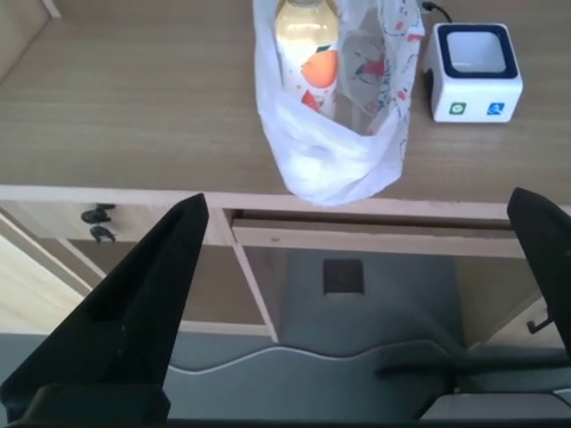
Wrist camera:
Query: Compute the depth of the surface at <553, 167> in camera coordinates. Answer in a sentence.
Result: The z-distance from the camera to the surface at <553, 167> is 41.6 cm.
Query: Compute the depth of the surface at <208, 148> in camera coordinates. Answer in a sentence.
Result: The z-distance from the camera to the surface at <208, 148> is 46.5 cm.
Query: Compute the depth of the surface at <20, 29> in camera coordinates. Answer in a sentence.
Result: The z-distance from the camera to the surface at <20, 29> is 58.8 cm.
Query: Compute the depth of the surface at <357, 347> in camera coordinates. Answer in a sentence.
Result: The z-distance from the camera to the surface at <357, 347> is 99.4 cm.
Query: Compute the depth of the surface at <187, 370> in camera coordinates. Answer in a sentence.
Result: The z-distance from the camera to the surface at <187, 370> is 100.4 cm.
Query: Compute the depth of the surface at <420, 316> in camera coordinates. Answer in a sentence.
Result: The z-distance from the camera to the surface at <420, 316> is 102.2 cm.
